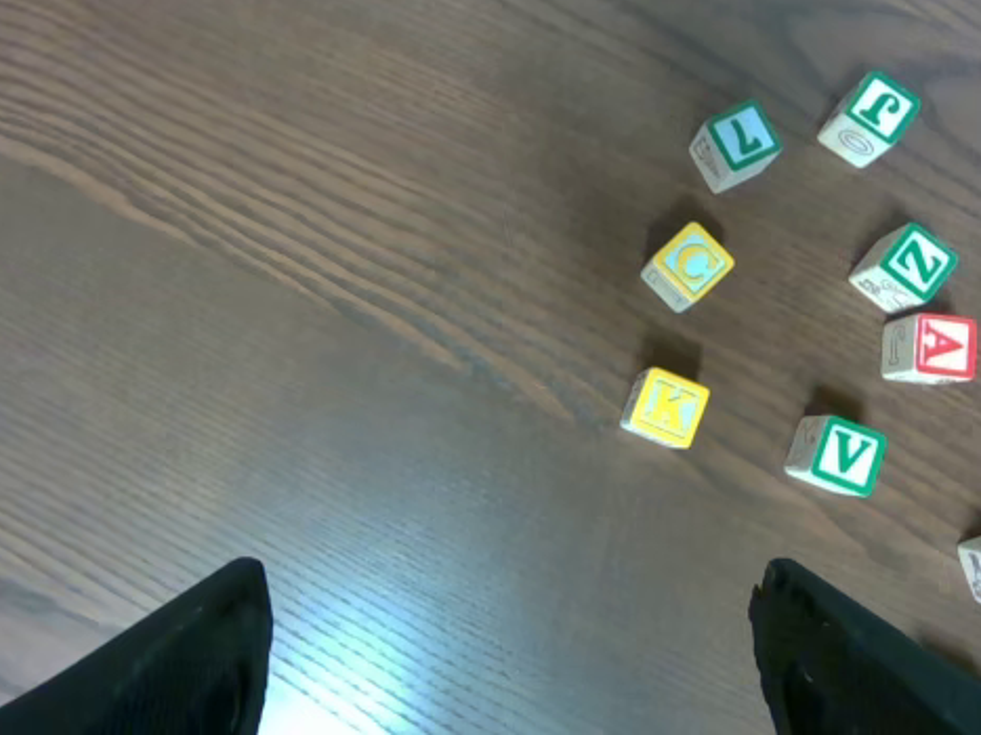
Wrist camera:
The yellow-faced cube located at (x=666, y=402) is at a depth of 31.9cm.
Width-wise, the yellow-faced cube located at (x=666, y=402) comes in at 3.5cm.
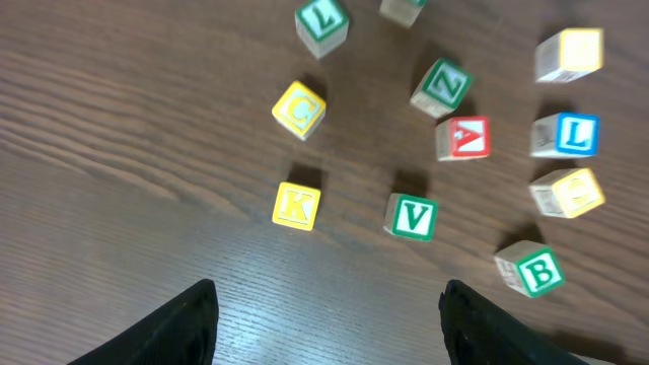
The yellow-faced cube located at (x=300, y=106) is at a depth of 24.0cm.
